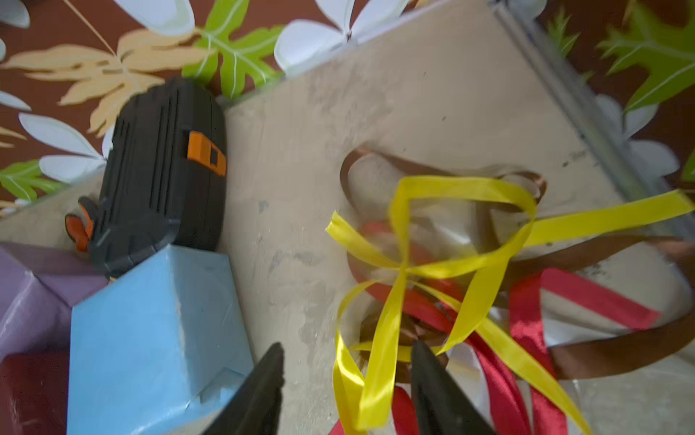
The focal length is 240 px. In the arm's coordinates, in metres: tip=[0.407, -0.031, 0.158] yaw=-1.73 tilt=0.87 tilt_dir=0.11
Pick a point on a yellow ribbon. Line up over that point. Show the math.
Yellow ribbon: pixel (462, 189)
Spot straight below the gripper: (383, 339)
Gap right in the picture ≈ 0.074 m
Gap up in the picture ≈ 0.121 m
Picture right, in the arm's axes = (cos(yaw), sin(yaw)) = (cos(-1.73), sin(-1.73)) = (-0.159, -0.987)
Picture up, in the arm's axes = (-sin(yaw), cos(yaw)) = (0.987, -0.159)
Move = gap right × picture right + gap up × picture up = 0.074 × (-0.159, -0.987) + 0.121 × (0.987, -0.159) = (0.108, -0.092) m
Target = tip + move = (0.407, -0.031) + (0.108, -0.092) = (0.515, -0.123) m
Distance to move = √(0.108² + (-0.092)²) = 0.142 m
Lined up before the move (within 0.02 m)? 0.142 ≥ 0.02, so no
